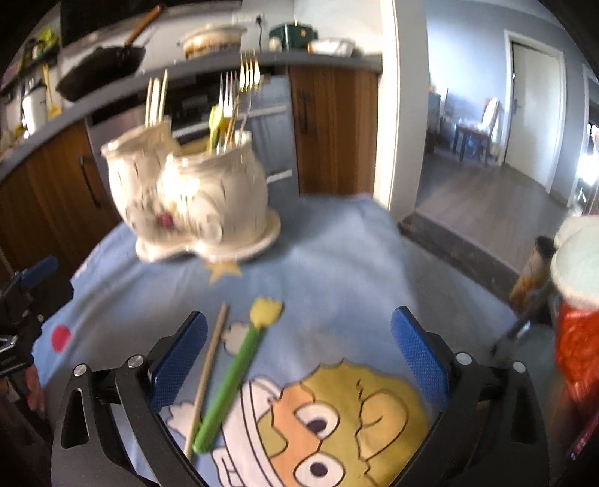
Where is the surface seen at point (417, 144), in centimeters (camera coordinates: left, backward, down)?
(-57.1, -93.8, -50.3)

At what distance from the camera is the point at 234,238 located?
206mm

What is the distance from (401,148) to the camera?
0.879 metres

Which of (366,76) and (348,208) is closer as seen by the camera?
(348,208)

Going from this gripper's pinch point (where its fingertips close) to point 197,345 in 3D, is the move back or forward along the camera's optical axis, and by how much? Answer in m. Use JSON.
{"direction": "back", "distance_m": 0.035}

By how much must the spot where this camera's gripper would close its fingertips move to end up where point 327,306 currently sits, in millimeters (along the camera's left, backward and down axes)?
(-21, -55, 12)

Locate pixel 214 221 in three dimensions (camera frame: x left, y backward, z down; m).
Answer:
(0.071, -0.183, -0.022)

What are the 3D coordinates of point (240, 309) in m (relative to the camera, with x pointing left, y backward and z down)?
(0.051, -0.189, 0.053)

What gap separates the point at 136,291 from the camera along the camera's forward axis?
205 millimetres

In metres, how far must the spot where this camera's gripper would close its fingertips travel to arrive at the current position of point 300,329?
0.048

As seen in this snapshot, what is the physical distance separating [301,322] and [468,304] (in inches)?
34.12

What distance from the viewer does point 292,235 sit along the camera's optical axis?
10.17 inches

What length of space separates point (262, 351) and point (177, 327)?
0.081m

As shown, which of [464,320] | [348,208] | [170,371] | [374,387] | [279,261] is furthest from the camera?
[464,320]

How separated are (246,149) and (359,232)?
148 mm

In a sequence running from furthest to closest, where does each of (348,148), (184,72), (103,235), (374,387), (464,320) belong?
(348,148), (464,320), (103,235), (184,72), (374,387)

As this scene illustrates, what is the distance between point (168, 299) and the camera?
19.8 cm

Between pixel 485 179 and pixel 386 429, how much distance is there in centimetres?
255.2

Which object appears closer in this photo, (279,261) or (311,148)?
(279,261)

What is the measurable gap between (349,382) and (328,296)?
7.7cm

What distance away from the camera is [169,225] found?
7.94 inches

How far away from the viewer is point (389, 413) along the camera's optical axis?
4.35 inches

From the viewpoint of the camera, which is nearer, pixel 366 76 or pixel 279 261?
pixel 279 261

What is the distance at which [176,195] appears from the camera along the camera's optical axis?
0.175 meters

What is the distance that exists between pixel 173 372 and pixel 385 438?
4.91 inches

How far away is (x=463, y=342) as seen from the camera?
600mm

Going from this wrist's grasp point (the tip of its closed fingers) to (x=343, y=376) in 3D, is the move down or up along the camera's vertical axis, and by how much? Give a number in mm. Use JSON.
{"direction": "down", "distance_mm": 51}
